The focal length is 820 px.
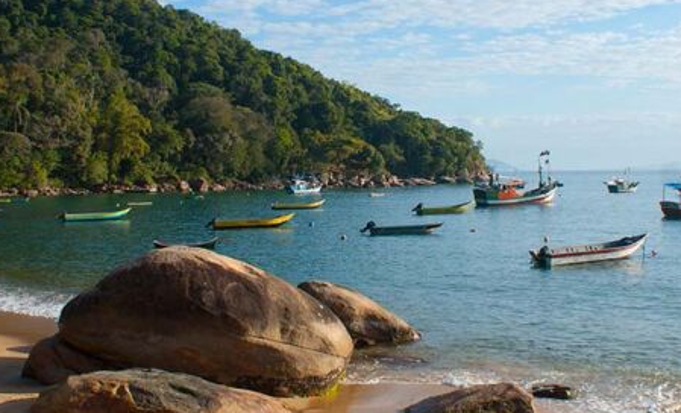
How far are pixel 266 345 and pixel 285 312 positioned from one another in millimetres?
772

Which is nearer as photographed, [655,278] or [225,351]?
[225,351]

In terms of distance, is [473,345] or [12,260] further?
[12,260]

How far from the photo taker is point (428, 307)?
84.3 feet

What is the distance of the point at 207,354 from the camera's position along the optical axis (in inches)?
543

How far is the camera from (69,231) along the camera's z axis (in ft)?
167

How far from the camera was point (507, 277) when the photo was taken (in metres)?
33.3

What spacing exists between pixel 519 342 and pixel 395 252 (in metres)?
22.6

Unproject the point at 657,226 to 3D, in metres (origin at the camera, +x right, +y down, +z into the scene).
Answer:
(23.87, 1.54, 61.40)

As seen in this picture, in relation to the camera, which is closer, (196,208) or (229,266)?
(229,266)

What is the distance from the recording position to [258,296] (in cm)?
1431

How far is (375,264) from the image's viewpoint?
123 ft

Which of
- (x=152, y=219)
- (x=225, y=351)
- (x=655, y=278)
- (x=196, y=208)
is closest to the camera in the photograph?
(x=225, y=351)

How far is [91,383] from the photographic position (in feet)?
36.9

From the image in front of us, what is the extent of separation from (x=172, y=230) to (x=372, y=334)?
122 ft

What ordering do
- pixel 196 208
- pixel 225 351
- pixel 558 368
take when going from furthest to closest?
pixel 196 208, pixel 558 368, pixel 225 351

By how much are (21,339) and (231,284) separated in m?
7.67

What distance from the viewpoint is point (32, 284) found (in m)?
29.7

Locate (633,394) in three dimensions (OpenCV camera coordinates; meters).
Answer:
(5.51, 3.51, 15.55)

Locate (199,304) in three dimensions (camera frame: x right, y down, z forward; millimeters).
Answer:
(-2363, 1633, 14029)

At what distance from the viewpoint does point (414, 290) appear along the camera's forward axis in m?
29.4

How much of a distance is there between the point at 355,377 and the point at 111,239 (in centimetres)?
3259

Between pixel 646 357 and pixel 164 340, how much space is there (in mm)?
11023
